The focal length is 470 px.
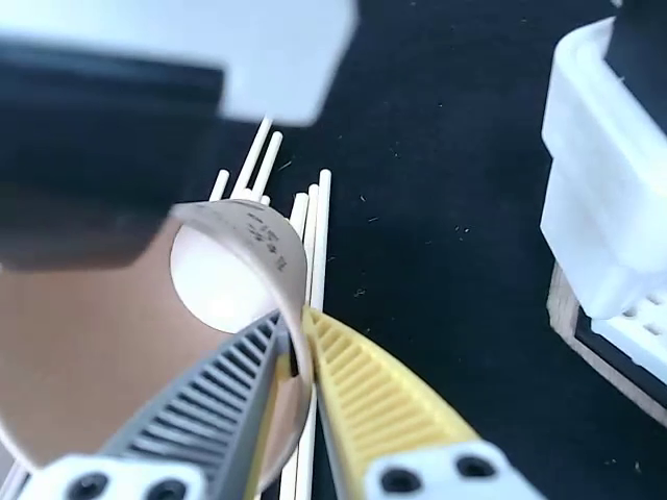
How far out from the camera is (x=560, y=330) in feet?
0.574

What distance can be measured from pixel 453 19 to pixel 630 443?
0.766 feet

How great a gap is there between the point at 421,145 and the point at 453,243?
59mm

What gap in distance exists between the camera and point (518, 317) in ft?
0.593

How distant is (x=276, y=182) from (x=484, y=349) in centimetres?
13.4

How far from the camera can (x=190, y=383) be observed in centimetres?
9.6

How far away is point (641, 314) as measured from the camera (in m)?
0.159

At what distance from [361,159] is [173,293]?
0.385 feet

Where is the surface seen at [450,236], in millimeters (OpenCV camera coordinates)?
(56, -3, 206)

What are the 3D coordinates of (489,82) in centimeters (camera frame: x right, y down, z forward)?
(8.6, -8.3, 24.4)

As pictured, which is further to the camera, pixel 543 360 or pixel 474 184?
pixel 474 184

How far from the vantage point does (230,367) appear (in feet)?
0.331

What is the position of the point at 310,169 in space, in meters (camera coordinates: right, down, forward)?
(-0.006, -0.039, 0.250)

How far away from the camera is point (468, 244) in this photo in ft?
0.662

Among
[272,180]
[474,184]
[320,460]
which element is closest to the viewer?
[320,460]

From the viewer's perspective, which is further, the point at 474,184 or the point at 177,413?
the point at 474,184

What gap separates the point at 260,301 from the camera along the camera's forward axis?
181 mm

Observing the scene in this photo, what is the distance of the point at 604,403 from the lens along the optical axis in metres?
0.159

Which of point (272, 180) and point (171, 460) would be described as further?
point (272, 180)

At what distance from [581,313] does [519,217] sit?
46 millimetres

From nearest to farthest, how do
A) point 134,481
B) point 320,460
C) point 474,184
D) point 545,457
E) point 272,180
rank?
point 134,481 < point 545,457 < point 320,460 < point 474,184 < point 272,180

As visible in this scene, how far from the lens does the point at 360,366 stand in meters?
0.104
